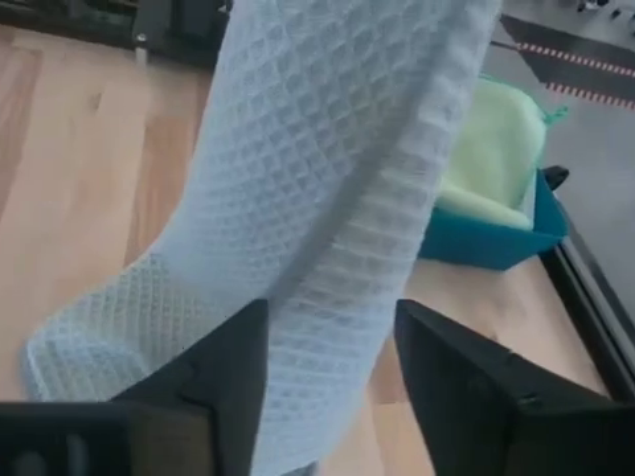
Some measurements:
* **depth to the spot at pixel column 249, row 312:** 94 millimetres
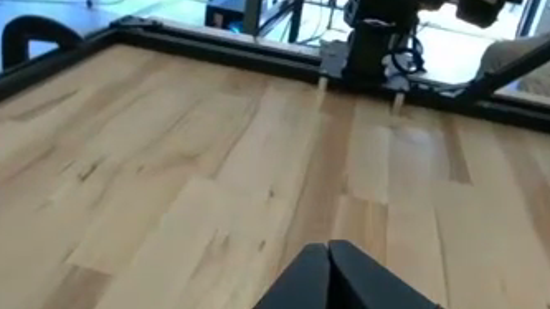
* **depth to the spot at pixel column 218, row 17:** 2816 millimetres
